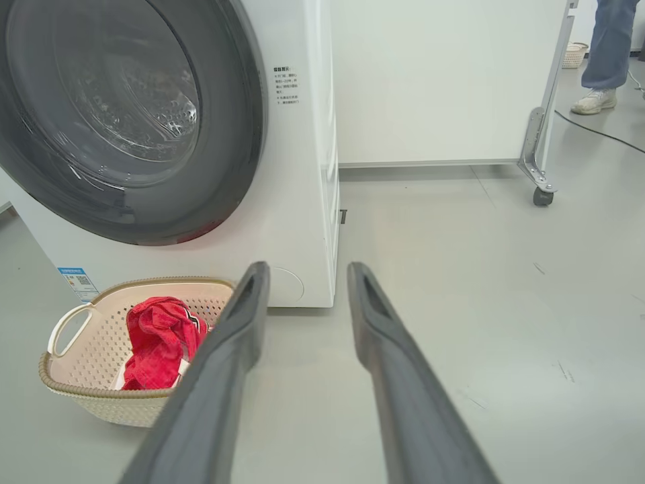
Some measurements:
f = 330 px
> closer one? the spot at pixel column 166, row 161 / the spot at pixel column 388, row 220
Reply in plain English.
The spot at pixel column 166, row 161.
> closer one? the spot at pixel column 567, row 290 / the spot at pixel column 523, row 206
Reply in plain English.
The spot at pixel column 567, row 290.
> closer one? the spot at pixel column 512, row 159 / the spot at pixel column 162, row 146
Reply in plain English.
The spot at pixel column 162, row 146.
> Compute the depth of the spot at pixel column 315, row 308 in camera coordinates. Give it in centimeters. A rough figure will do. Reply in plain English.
That's 71 cm.
